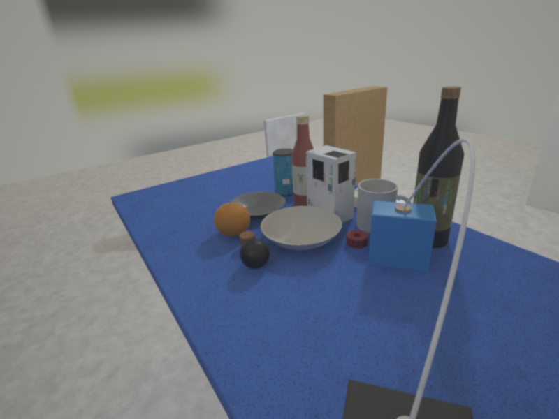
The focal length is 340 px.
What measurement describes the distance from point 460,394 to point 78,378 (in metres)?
1.699

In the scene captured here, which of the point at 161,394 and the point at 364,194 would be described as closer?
the point at 364,194

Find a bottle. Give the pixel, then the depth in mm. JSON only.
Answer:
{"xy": [300, 160], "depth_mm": 809}

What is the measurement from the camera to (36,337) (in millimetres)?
1778

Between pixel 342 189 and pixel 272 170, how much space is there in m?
0.452

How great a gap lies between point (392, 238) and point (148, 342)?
153.5cm

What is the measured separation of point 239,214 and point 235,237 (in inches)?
2.47

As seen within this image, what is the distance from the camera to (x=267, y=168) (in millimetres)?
1172

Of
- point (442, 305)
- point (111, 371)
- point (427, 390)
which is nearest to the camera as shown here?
point (442, 305)

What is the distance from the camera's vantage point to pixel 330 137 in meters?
2.657

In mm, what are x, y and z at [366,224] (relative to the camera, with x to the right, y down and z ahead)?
(190, 33, 734)

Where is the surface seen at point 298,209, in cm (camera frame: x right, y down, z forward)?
(4.4, -0.1, 79.3)

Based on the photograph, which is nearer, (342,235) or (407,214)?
(407,214)

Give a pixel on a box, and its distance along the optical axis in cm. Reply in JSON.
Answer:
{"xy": [331, 180], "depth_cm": 72.8}

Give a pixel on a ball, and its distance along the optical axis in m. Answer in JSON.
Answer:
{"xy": [254, 253], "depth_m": 0.614}

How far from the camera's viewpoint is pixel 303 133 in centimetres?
79.3

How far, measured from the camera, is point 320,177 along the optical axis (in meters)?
0.753

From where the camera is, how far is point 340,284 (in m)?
0.589

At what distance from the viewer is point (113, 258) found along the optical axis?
2436mm

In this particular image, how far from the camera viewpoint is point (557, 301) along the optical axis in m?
0.522
